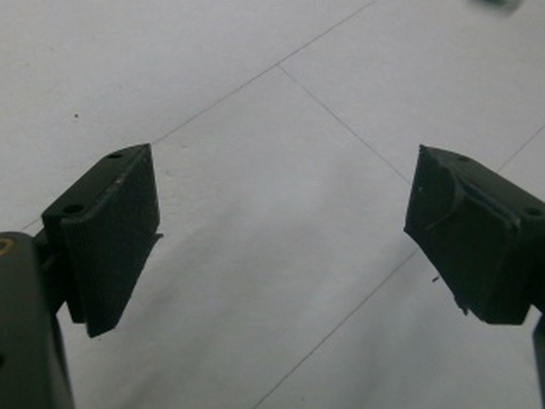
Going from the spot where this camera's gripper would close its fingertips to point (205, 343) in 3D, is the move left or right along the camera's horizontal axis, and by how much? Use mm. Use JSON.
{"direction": "left", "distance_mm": 21}

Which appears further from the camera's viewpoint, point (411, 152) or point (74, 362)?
point (411, 152)

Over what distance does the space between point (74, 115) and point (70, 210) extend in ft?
0.28

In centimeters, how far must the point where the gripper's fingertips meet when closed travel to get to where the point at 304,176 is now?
3.1

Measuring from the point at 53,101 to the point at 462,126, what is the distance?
16.4cm

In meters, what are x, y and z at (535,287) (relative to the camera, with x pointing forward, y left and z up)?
(0.076, -0.053, -0.017)

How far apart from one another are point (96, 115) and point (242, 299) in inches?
3.66

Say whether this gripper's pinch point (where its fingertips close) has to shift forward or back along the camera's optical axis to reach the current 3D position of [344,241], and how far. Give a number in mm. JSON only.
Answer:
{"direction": "forward", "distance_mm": 19}

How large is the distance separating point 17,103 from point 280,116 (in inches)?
4.17

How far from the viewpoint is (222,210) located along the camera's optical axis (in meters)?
0.13

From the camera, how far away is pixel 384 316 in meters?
0.12

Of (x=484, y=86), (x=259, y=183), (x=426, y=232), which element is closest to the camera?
(x=426, y=232)

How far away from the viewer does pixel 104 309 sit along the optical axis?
3.05 inches

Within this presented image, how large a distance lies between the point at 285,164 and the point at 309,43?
0.06m

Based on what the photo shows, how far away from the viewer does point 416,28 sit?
0.553 ft

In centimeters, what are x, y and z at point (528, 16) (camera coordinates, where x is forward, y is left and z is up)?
(17.3, -11.8, 8.7)

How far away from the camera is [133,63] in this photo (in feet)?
0.51

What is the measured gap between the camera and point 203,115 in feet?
0.48

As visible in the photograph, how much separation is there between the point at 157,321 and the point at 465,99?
145 mm

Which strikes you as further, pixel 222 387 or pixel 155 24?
pixel 155 24

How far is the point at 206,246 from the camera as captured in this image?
0.12m

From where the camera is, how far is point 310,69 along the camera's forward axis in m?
0.16

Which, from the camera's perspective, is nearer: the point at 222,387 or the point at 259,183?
the point at 222,387

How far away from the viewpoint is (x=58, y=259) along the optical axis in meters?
0.07

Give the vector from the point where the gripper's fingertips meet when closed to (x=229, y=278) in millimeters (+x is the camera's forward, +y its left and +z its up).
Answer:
(12, 15, -29)

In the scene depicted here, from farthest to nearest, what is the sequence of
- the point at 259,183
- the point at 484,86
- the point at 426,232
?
1. the point at 484,86
2. the point at 259,183
3. the point at 426,232

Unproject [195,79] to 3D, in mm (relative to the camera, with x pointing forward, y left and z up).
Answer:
(153, 32, 52)
